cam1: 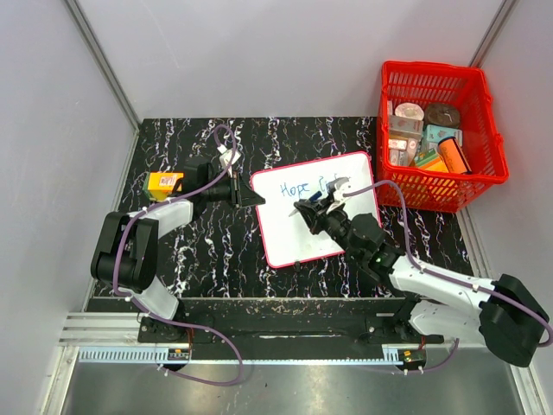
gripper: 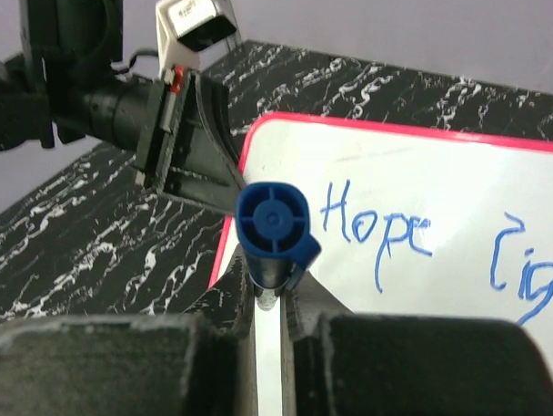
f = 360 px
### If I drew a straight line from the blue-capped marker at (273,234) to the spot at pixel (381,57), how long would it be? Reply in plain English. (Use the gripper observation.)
I get 68.0 cm.

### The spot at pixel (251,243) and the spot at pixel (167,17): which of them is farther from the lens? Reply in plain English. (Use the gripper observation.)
The farther one is the spot at pixel (167,17).

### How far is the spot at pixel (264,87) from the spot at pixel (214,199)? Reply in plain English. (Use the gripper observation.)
I'd say 44.9 cm.

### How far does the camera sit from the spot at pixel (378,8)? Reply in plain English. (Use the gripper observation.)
Somewhere near 59.0 cm.

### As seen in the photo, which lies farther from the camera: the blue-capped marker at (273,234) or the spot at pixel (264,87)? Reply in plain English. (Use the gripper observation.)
I think the spot at pixel (264,87).

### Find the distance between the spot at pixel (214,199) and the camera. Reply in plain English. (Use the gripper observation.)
Roughly 29.0 cm from the viewpoint.

